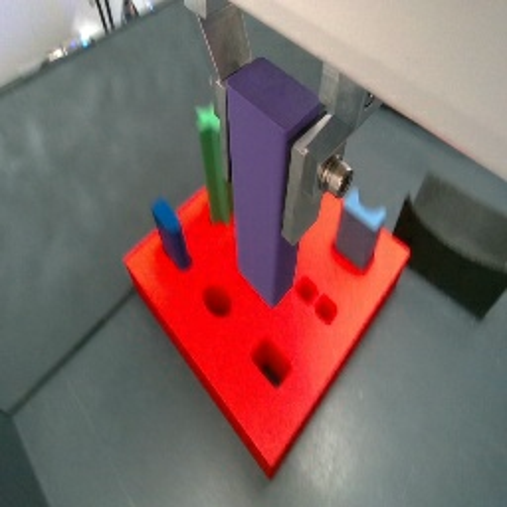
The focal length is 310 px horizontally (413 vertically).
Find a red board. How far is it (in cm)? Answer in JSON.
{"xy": [260, 357], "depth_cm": 31.8}
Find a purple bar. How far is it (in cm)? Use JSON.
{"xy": [268, 109], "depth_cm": 12.2}
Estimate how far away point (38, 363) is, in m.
0.335
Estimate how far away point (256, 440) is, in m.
0.259
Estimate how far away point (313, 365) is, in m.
0.287
